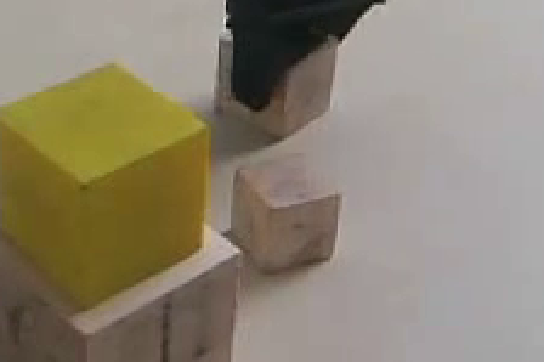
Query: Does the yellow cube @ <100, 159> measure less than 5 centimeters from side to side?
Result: no
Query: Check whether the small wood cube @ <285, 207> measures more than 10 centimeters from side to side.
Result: no
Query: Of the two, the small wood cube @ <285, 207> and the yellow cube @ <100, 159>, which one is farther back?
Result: Probably the small wood cube.
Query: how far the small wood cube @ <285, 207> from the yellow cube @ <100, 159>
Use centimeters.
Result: Looks like 16.6 centimeters.
